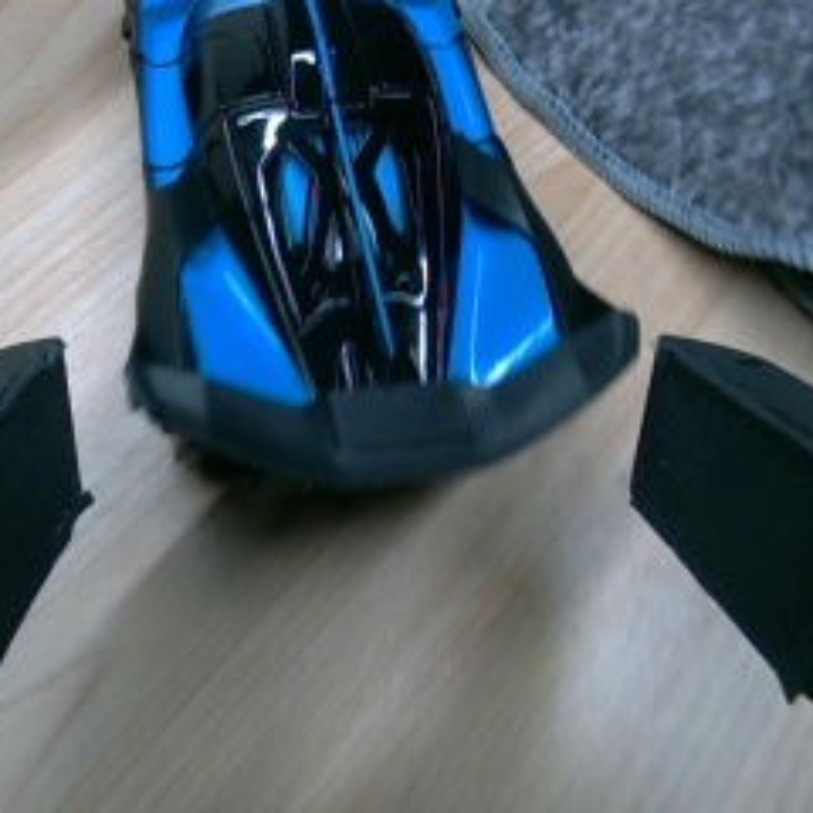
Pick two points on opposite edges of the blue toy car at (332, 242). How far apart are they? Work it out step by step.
True span ≈ 6.2 cm
Endpoints: (145, 244), (552, 241)
Apparent span = √((552 - 145)² + (244 - 241)²) = 407 px
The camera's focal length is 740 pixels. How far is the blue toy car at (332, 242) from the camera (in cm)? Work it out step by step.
Depth = focal length · true span / apparent span = 740 · 6.2 / 407 = 11.3 cm
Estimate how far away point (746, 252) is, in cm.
13.9
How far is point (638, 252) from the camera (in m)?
0.15
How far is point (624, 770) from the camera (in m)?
0.10
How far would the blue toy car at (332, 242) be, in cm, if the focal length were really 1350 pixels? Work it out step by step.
Depth = focal length · true span / apparent span = 1350 · 6.2 / 407 = 20.6 cm
